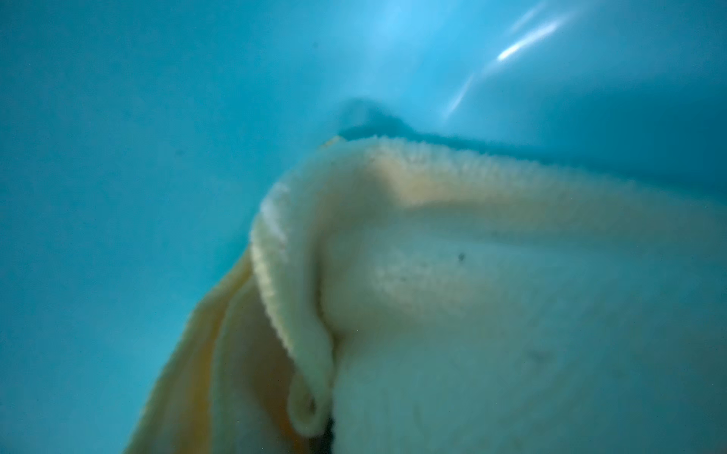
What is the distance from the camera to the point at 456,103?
0.229 feet

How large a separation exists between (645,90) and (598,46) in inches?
0.55

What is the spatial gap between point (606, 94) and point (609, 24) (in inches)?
0.53

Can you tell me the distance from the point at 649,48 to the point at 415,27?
0.05m

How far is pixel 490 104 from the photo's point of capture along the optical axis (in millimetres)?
68

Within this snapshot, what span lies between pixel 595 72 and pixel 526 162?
22mm

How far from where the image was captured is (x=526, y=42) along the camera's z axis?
2.34 inches

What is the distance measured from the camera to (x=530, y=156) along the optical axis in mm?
72

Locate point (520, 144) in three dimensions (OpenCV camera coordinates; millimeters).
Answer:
(44, -21, 72)

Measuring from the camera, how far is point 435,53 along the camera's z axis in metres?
0.06

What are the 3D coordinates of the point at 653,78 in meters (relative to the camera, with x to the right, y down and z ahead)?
(0.063, -0.030, 0.055)

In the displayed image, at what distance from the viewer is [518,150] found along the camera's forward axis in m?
0.07

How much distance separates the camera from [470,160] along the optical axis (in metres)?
0.07

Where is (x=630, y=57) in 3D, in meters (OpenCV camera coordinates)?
(0.058, -0.034, 0.056)

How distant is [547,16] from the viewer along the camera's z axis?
0.187ft

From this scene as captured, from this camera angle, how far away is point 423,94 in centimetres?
7.0
